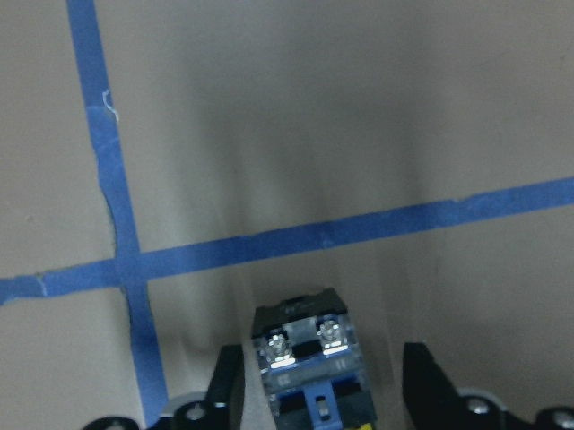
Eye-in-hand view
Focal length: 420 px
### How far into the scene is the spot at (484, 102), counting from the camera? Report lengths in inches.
6.0

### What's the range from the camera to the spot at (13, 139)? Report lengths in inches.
5.8

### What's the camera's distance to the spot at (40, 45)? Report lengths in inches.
5.8

